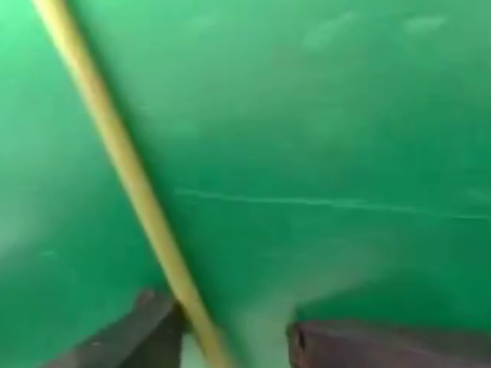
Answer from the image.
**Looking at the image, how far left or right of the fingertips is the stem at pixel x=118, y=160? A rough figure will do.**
Left 3 cm.

